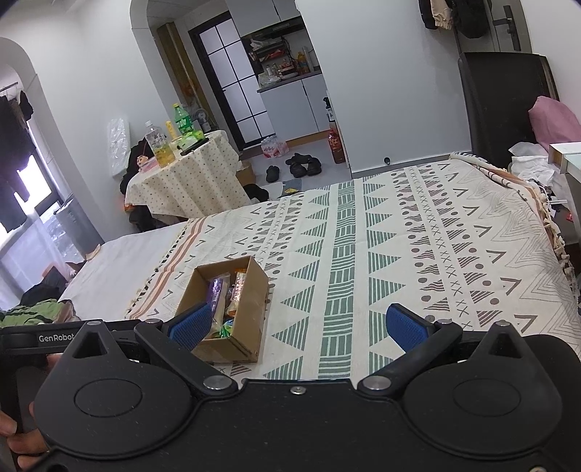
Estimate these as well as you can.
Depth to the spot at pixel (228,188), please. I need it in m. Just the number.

1.261

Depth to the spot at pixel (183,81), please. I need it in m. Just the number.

2.887

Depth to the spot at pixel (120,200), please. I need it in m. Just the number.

1.694

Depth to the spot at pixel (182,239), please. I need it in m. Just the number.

0.980

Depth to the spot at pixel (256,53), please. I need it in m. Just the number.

2.693

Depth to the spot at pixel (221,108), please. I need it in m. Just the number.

3.245

